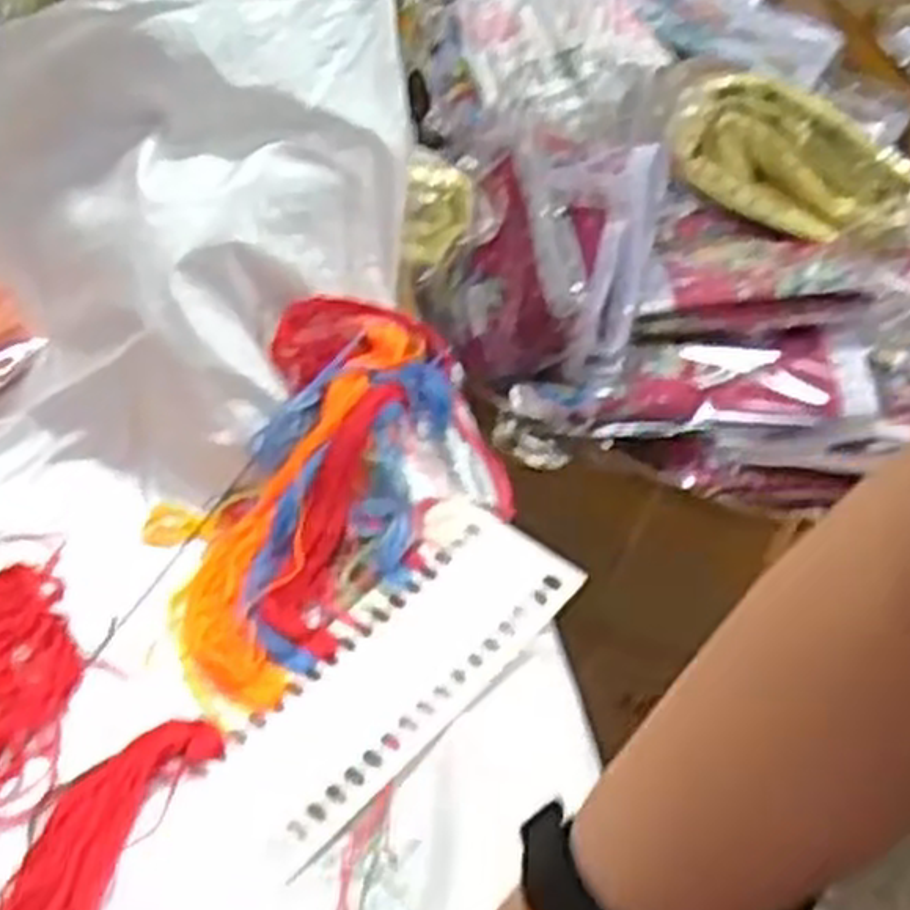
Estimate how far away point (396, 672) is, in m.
0.626
